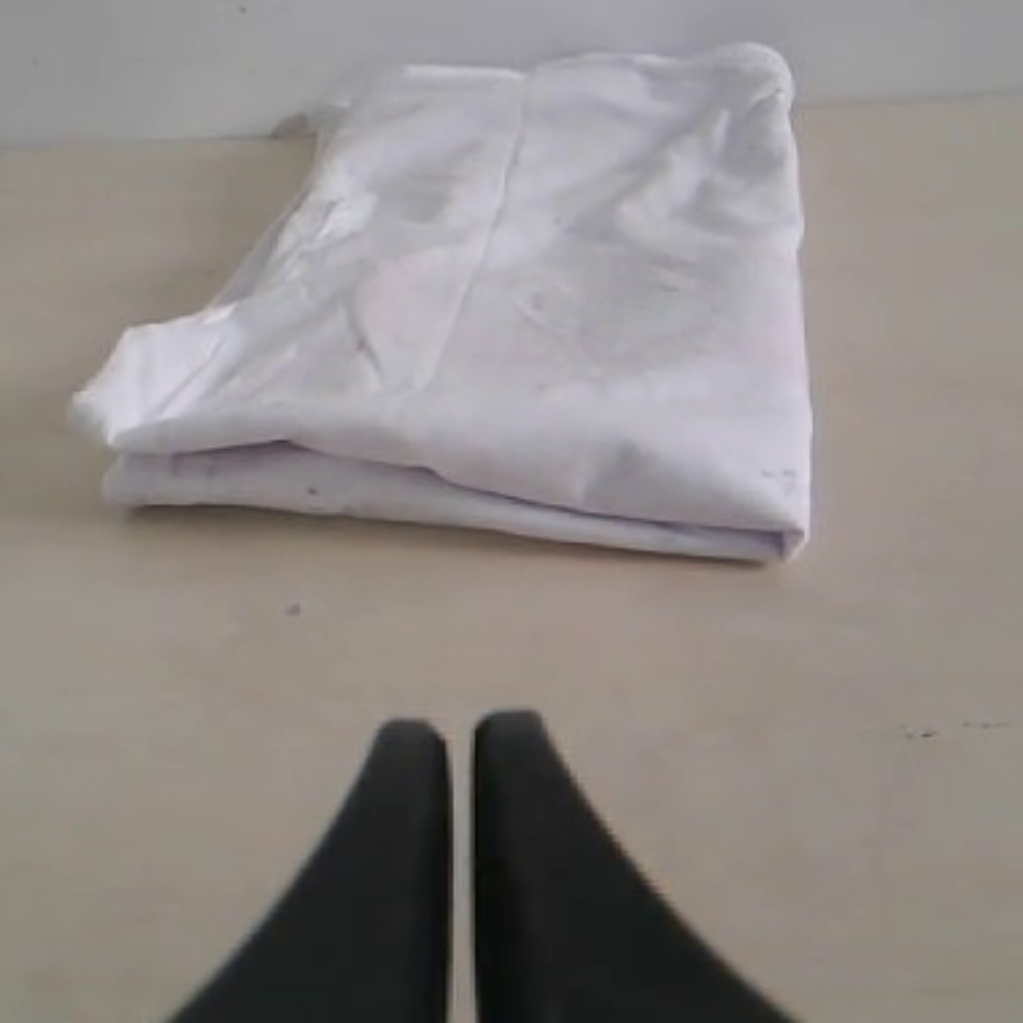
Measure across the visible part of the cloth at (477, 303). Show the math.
Actual size ≈ 22.4 cm
Edges: (214, 303), (800, 303)
Size in the image = 800 − 214 = 586 px
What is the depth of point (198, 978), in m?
0.304
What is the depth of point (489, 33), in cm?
63.8
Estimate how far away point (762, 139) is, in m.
0.538
